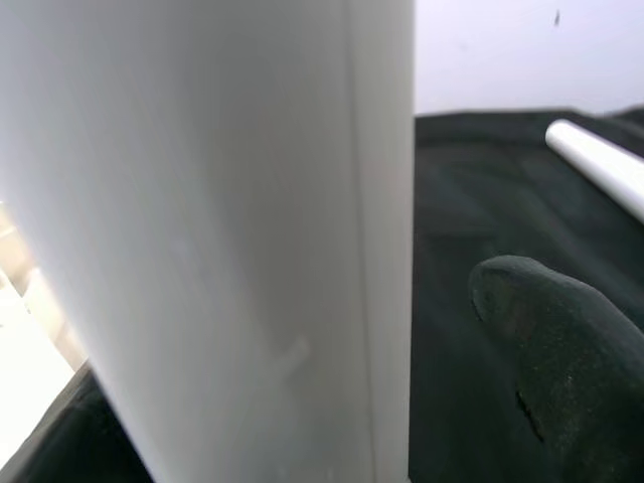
**Question:** Let me check the distance from the spot at pixel (x=74, y=385) to the spot at pixel (x=536, y=312). Use cm. Roughly is fine. Format: JSON
**Answer:** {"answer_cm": 8}

**Question:** Is the spot at pixel (x=74, y=385) farther from the camera than the spot at pixel (x=267, y=57)? Format: JSON
**Answer:** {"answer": true}

**Question:** What distance separates the spot at pixel (x=71, y=172) from the camera (cm)? Roughly is fine. Format: JSON
**Answer:** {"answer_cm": 4}

**Question:** So which is further, the spot at pixel (x=588, y=422) or the spot at pixel (x=555, y=25)? Format: JSON
**Answer:** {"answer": "spot at pixel (x=555, y=25)"}

**Question:** How far off is the spot at pixel (x=584, y=294) from whoever took this picture (cm)? Roughly is fine. Format: JSON
**Answer:** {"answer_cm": 7}

**Question:** Can you estimate how far the spot at pixel (x=584, y=294) is from the spot at pixel (x=588, y=422) (cm)? Roughly is fine. Format: JSON
**Answer:** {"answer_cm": 2}

